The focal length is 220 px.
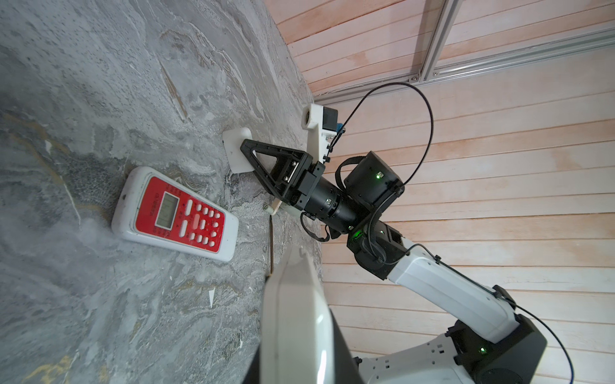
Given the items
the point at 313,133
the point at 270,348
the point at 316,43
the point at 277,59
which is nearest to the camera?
the point at 270,348

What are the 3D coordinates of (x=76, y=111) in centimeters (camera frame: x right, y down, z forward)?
(-14.8, -5.4, 14.2)

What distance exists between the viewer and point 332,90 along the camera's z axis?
0.801 metres

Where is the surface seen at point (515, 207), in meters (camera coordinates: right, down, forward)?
(0.655, 0.027, 0.655)

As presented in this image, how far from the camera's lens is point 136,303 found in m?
0.169

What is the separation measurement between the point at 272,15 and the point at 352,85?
39.0 cm

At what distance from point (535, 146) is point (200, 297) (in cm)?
95.0

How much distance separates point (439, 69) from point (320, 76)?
1.288 feet

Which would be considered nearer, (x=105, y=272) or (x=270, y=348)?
(x=270, y=348)

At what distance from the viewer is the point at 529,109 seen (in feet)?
2.160

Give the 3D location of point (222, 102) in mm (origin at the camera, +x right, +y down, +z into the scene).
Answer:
(-105, -119, 286)

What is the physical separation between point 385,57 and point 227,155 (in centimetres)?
62.7

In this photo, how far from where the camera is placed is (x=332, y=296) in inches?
31.48

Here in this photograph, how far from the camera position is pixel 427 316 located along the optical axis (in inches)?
27.78

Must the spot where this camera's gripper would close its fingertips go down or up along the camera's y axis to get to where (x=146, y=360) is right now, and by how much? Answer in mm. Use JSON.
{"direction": "down", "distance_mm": 71}

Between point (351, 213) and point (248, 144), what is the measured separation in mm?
178

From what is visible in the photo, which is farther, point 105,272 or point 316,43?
point 316,43

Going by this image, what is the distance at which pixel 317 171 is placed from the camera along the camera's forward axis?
0.910 ft

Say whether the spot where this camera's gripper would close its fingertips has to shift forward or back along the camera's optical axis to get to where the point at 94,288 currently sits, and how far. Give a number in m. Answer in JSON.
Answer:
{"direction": "forward", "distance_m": 0.051}

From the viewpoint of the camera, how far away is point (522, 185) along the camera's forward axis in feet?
2.142

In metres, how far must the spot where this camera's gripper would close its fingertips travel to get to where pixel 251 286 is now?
0.253

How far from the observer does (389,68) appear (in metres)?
0.712

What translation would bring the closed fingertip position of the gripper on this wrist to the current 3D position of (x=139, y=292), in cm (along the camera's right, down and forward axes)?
(-12.8, 2.0, 7.9)

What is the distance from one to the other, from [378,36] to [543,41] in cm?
49.3

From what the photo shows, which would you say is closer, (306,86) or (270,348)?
(270,348)

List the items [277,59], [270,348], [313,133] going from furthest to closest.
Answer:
[277,59]
[313,133]
[270,348]

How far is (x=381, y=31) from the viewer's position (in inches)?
22.40
